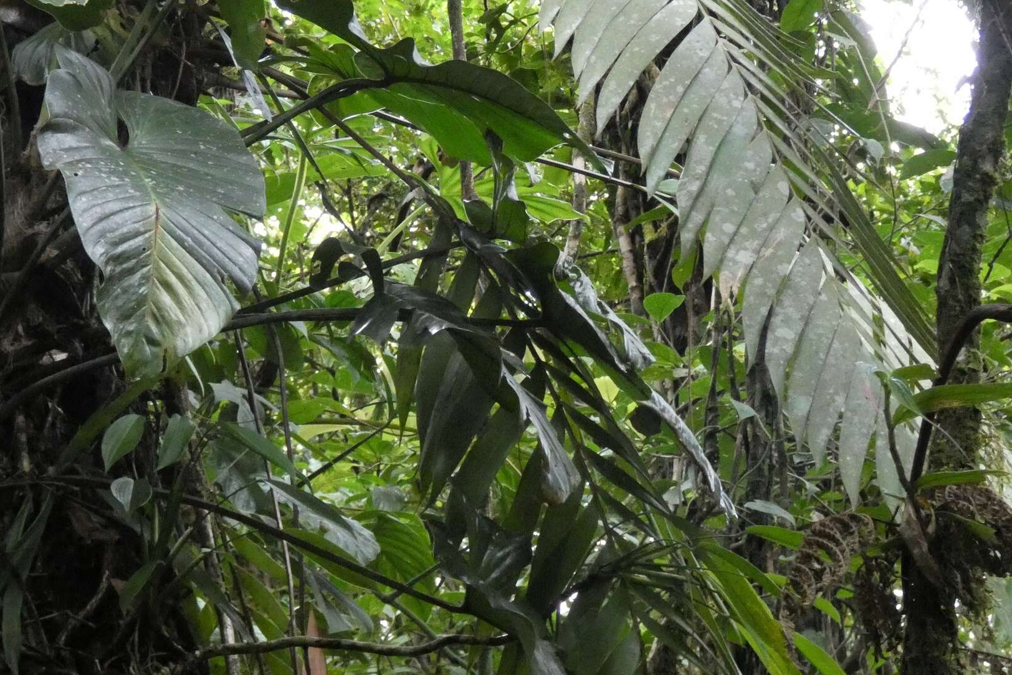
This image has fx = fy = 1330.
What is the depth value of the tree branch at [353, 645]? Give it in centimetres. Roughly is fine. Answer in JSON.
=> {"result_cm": 227}
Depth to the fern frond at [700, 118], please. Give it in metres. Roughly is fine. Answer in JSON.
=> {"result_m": 2.28}
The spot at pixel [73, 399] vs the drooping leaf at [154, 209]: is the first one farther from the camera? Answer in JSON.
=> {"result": true}
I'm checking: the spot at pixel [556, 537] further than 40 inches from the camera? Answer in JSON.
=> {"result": true}
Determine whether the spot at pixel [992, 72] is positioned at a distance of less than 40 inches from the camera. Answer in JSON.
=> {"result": false}
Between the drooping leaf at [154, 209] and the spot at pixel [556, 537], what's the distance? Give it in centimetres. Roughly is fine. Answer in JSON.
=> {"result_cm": 92}
